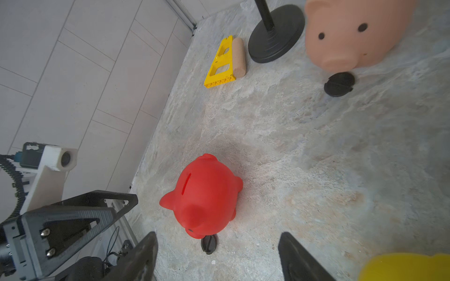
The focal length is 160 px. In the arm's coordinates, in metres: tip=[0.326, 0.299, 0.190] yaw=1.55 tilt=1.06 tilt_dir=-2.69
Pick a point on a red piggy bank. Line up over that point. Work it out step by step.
Red piggy bank: pixel (202, 200)
Going straight down, the gripper lands at: (298, 231)
Offset right in the image ≈ -0.096 m
Offset up in the image ≈ 0.036 m
Image right, in the arm's axes = (cos(yaw), sin(yaw)) = (cos(1.55), sin(1.55)) = (0.021, 1.000)
Image up, in the arm's axes = (-sin(yaw), cos(yaw)) = (-1.000, 0.021)
Move = offset right · image right + offset up · image up = -0.096 · (0.021, 1.000) + 0.036 · (-1.000, 0.021) = (-0.038, -0.095) m
Target = tip + move = (0.326, 0.299) + (-0.038, -0.095) = (0.288, 0.204) m
Length of the move = √((-0.038)² + (-0.095)²) = 0.102 m
Lined up before the move (within 0.02 m)? 0.102 ≥ 0.02, so no
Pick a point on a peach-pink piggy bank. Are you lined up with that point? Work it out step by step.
Peach-pink piggy bank: pixel (354, 29)
Going straight down, the gripper lands at: (298, 231)
Offset right in the image ≈ 0.113 m
Offset up in the image ≈ 0.187 m
Image right, in the arm's axes = (cos(yaw), sin(yaw)) = (cos(1.55), sin(1.55)) = (0.021, 1.000)
Image up, in the arm's axes = (-sin(yaw), cos(yaw)) = (-1.000, 0.021)
Move = offset right · image right + offset up · image up = 0.113 · (0.021, 1.000) + 0.187 · (-1.000, 0.021) = (-0.185, 0.117) m
Target = tip + move = (0.326, 0.299) + (-0.185, 0.117) = (0.141, 0.416) m
Length of the move = √((-0.185)² + 0.117²) = 0.219 m
Lined up (within 0.02 m)? 0.219 ≥ 0.02, so no
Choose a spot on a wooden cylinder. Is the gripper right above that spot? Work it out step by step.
Wooden cylinder: pixel (239, 66)
Going straight down, the gripper lands at: (298, 231)
Offset right in the image ≈ -0.056 m
Offset up in the image ≈ 0.311 m
Image right, in the arm's axes = (cos(yaw), sin(yaw)) = (cos(1.55), sin(1.55)) = (0.021, 1.000)
Image up, in the arm's axes = (-sin(yaw), cos(yaw)) = (-1.000, 0.021)
Move = offset right · image right + offset up · image up = -0.056 · (0.021, 1.000) + 0.311 · (-1.000, 0.021) = (-0.312, -0.049) m
Target = tip + move = (0.326, 0.299) + (-0.312, -0.049) = (0.014, 0.250) m
Length of the move = √((-0.312)² + (-0.049)²) = 0.316 m
Lined up (within 0.02 m)? 0.316 ≥ 0.02, so no
